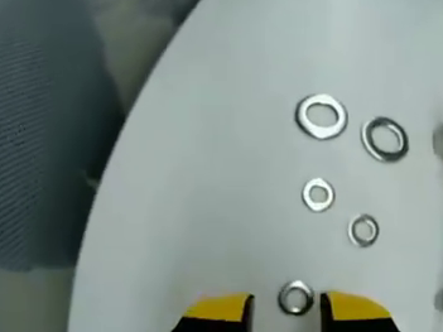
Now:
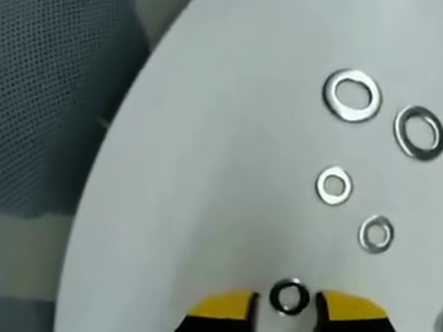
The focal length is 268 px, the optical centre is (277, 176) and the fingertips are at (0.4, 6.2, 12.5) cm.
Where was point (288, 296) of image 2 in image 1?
[295, 299]
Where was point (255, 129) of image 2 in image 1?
[240, 156]
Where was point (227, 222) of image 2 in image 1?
[226, 240]
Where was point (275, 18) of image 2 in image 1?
[243, 59]
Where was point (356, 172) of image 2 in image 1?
[336, 180]
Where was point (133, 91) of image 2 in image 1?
[119, 141]
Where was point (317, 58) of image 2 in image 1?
[283, 88]
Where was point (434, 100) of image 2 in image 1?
[393, 108]
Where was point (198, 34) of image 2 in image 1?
[175, 83]
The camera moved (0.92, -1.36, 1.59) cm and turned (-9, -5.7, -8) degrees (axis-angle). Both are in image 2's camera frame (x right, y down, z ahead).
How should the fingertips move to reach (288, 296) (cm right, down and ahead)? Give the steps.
In image 1: (295, 299)
Lens distortion: noticeable, but triangulation still works here
Without the rotation = (295, 299) rotated by (9, 5.7, 8) degrees = (307, 255)
Shift in y = 255 - 296 = -41 px
Pixels from centre = 255 - 176 = 79 px
Depth = (focal length * move down - pixels from centre * move ahead) / shift = (268 * (-1.36) - 79 * 1.59) / (-41) = (-364.48 - 125.61) / (-41) = -490.09 / (-41) = 12.0 cm
Right of the camera ≈ 0.6 cm
Down from the camera ≈ 5.8 cm
From the fingertips = (right, down, depth) - fingertips = (0.6, 5.8, 12.0) - (0.4, 6.2, 12.5) = (0.2, -0.4, -0.5) cm
Between the fingers? yes
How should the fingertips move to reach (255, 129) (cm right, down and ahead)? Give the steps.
In image 1: (240, 156)
Lens distortion: small
Without the rotation = (240, 156) rotated by (9, 5.7, 8) degrees = (272, 110)
Shift in y = 110 - 129 = -19 px
Pixels from centre = 110 - 176 = -66 px
Depth = (focal length * move down - pixels from centre * move ahead) / shift = (268 * (-1.36) - (-66) * 1.59) / (-19) = (-364.48 - (-104.94)) / (-19) = -259.54 / (-19) = 13.7 cm
Right of the camera = (x - centre x) * depth / focal length = (255 - 277) * 13.7 / 268 = -1.1 cm
Down from the camera = (y - centre y) * depth / focal length = (129 - 176) * 13.7 / 268 = -2.4 cm
From the fingertips = (right, down, depth) - fingertips = (-1.1, -2.4, 13.7) - (0.4, 6.2, 12.5) = (-1.5, -8.6, 1.2) cm
Between the fingers? no
